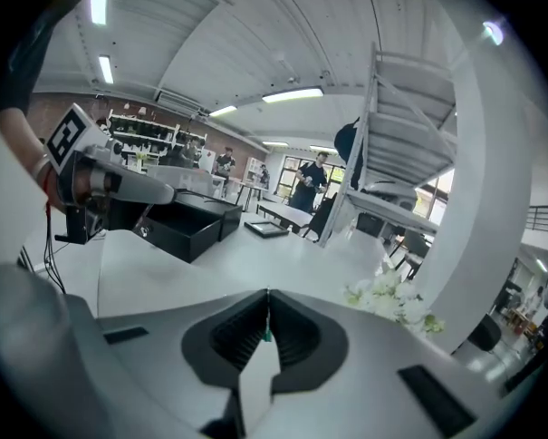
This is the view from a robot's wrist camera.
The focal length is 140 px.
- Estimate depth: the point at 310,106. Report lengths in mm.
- 2596 millimetres
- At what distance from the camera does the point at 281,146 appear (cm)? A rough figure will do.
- 518 centimetres
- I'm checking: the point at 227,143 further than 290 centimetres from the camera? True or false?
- True
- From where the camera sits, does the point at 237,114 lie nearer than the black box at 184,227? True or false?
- False
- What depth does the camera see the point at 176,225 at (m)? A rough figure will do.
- 0.35 metres
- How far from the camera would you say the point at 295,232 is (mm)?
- 1488 millimetres
